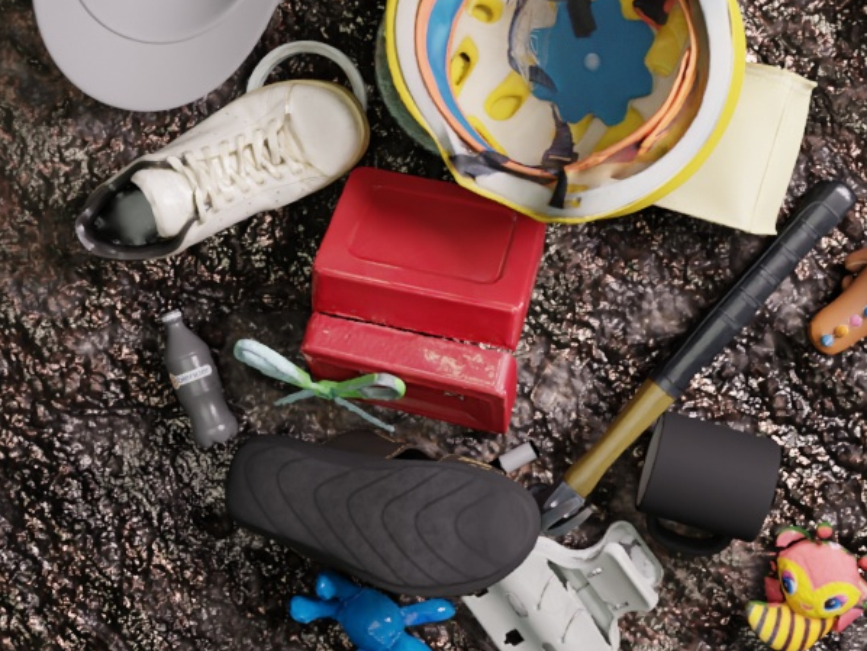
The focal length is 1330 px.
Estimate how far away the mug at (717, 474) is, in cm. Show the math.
Edge pixels: (641, 473), (769, 509)
Physical span parallel to the image plane ≈ 9.9 cm
Span in pixels = √((769 - 641)² + (509 - 473)²) = 133 px
Depth = focal length · physical span / span in pixels = 1330 · 9.9 / 133 = 99.0 cm
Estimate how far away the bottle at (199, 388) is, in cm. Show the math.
Edge pixels: (170, 311), (221, 442)
Physical span parallel to the image plane ≈ 11.1 cm
Span in pixels = √((221 - 170)² + (442 - 311)²) = 141 px
Depth = focal length · physical span / span in pixels = 1330 · 11.1 / 141 = 104.7 cm
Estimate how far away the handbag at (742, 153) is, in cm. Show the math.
Edge pixels: (763, 63), (715, 223)
Physical span parallel to the image plane ≈ 11.9 cm
Span in pixels = √((763 - 715)² + (223 - 63)²) = 167 px
Depth = focal length · physical span / span in pixels = 1330 · 11.9 / 167 = 94.8 cm
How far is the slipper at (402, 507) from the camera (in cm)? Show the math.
Edge pixels: (226, 497), (536, 543)
Physical span parallel to the image plane ≈ 23.7 cm
Span in pixels = √((536 - 226)² + (543 - 497)²) = 313 px
Depth = focal length · physical span / span in pixels = 1330 · 23.7 / 313 = 100.7 cm
